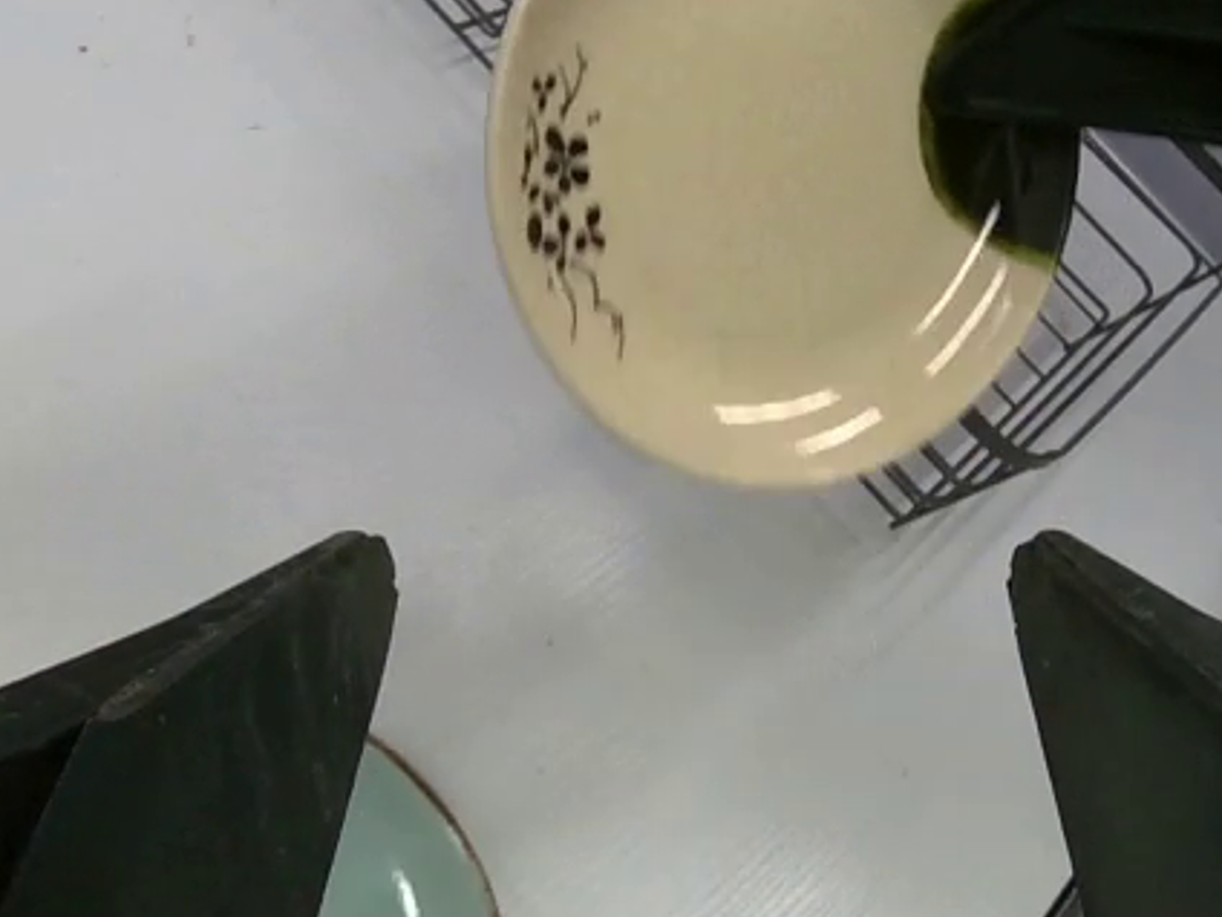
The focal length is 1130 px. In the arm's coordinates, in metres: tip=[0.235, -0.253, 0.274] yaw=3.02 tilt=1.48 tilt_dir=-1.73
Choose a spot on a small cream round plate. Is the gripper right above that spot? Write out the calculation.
Small cream round plate: pixel (733, 258)
Going straight down, the gripper lands at: (404, 893)
Offset right in the picture ~ 0.032 m
Offset up in the picture ~ 0.113 m
Picture right, in the arm's axes = (cos(yaw), sin(yaw)) = (cos(3.02), sin(3.02)) = (-0.993, 0.121)
Picture up, in the arm's axes = (-sin(yaw), cos(yaw)) = (-0.121, -0.993)
Move = offset right * picture right + offset up * picture up = 0.032 * (-0.993, 0.121) + 0.113 * (-0.121, -0.993) = (-0.045, -0.108) m
New position = tip + move = (0.235, -0.253) + (-0.045, -0.108) = (0.190, -0.361) m
Distance to move = sqrt((-0.045)**2 + (-0.108)**2) = 0.117 m
Lined up (within 0.02 m)? 0.117 >= 0.02, so no
